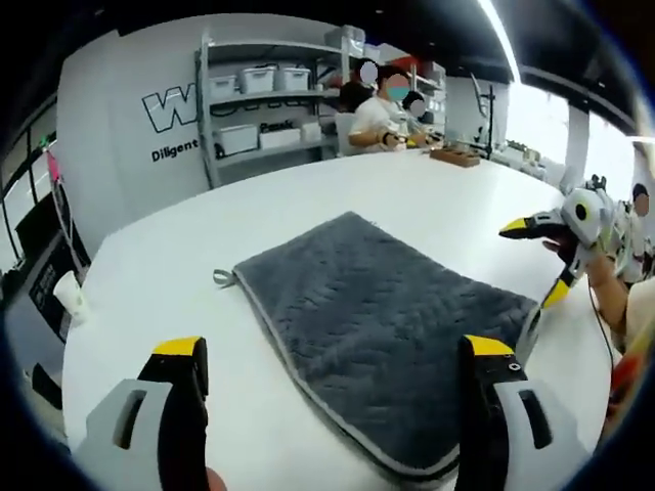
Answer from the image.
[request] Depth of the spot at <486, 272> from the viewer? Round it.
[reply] Along the camera's viewing axis, the spot at <486, 272> is 29 cm out.
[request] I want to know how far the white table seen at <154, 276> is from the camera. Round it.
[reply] From the look of it, the white table seen at <154, 276> is 30 cm from the camera.
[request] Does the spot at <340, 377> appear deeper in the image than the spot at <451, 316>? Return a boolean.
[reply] False
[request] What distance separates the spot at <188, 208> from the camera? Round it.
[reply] The distance from the camera to the spot at <188, 208> is 57 cm.
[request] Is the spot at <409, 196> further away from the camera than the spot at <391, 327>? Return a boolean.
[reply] True
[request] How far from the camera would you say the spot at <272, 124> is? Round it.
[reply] The range from the camera to the spot at <272, 124> is 226 cm.
